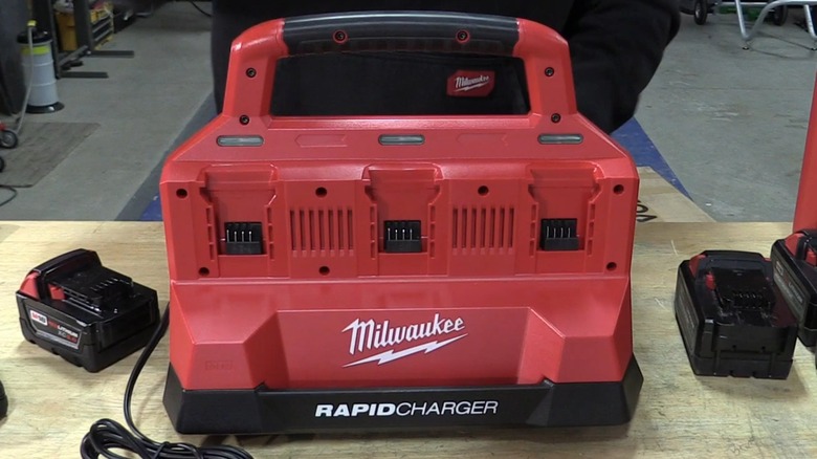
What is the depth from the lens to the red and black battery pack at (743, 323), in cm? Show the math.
Edges: (735, 250), (735, 377)
True span across the line of sight ≈ 11.7 cm
Apparent span = 377 - 250 = 127 px
Focal length ≈ 810 px
Distance = focal length · true span / apparent span = 810 · 11.7 / 127 = 74.6 cm
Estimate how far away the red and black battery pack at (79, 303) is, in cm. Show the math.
Edges: (28, 272), (143, 347)
True span across the line of sight ≈ 13.2 cm
Apparent span = √((143 - 28)² + (347 - 272)²) = 137 px
Distance = focal length · true span / apparent span = 810 · 13.2 / 137 = 78.0 cm
